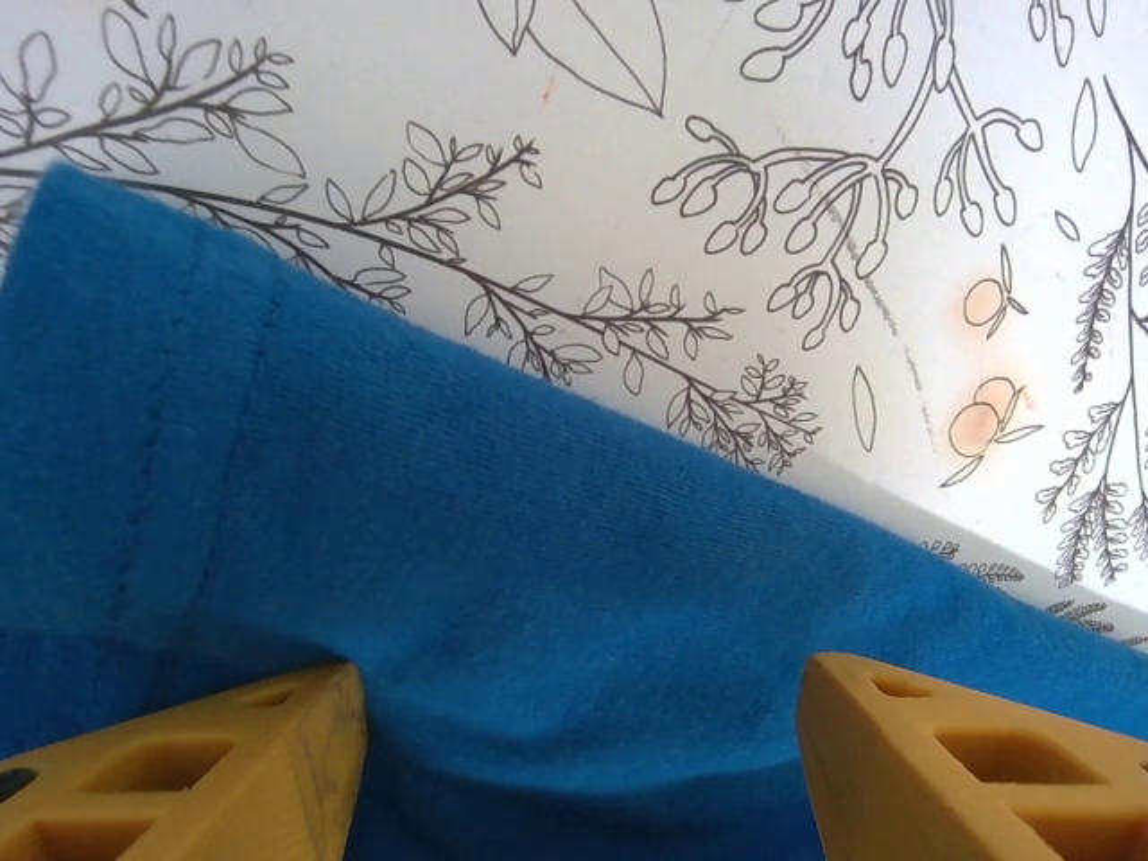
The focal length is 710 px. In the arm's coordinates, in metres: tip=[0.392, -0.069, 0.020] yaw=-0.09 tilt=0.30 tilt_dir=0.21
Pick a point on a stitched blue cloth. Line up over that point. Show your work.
Stitched blue cloth: pixel (260, 476)
Going straight down, the gripper lands at: (580, 693)
Gap right in the image ≈ -0.033 m
Gap up in the image ≈ 0.039 m
Image right, in the arm's axes = (cos(yaw), sin(yaw)) = (cos(-0.09), sin(-0.09)) = (0.996, -0.090)
Image up, in the arm's axes = (-sin(yaw), cos(yaw)) = (0.090, 0.996)
Move = gap right * image right + gap up * image up = -0.033 * (0.996, -0.090) + 0.039 * (0.090, 0.996) = (-0.029, 0.042) m
Target = tip + move = (0.392, -0.069) + (-0.029, 0.042) = (0.363, -0.027) m
Distance to move = sqrt((-0.029)^2 + 0.042^2) = 0.051 m
Lined up already (within 0.02 m)? 0.051 >= 0.02, so no
